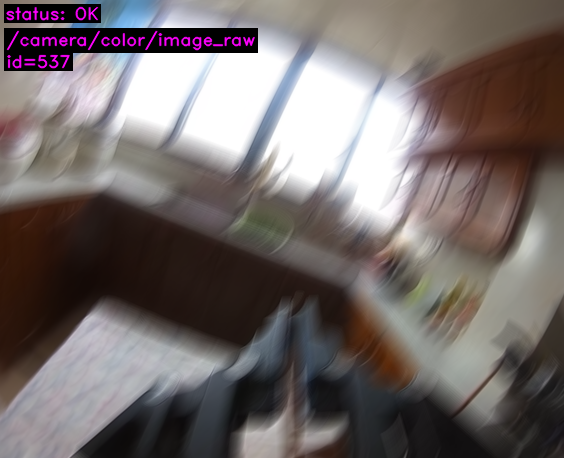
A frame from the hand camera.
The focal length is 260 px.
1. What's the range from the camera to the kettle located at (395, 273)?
143 centimetres
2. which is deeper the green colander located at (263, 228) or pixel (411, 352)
the green colander located at (263, 228)
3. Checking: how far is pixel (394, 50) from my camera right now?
137 centimetres
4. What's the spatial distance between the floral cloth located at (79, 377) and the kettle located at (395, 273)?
152 centimetres
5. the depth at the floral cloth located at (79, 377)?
26 centimetres
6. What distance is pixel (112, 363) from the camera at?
33 centimetres
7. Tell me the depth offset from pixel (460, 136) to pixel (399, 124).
79 centimetres
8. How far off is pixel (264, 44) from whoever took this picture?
180 centimetres
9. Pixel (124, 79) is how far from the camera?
168 centimetres
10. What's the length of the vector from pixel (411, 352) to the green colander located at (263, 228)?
112 centimetres
